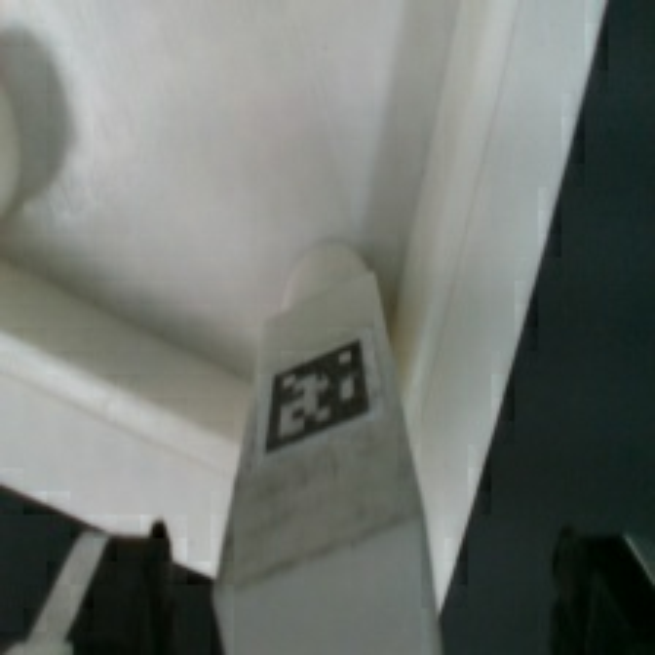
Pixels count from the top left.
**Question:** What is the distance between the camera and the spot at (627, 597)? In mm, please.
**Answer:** 73mm or so.

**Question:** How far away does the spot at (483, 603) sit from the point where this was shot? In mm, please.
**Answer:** About 177mm.

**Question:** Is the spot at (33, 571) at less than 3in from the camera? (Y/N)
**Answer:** N

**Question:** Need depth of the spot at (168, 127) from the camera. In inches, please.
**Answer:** About 5.5in.

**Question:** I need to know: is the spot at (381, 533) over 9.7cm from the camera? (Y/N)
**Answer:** N

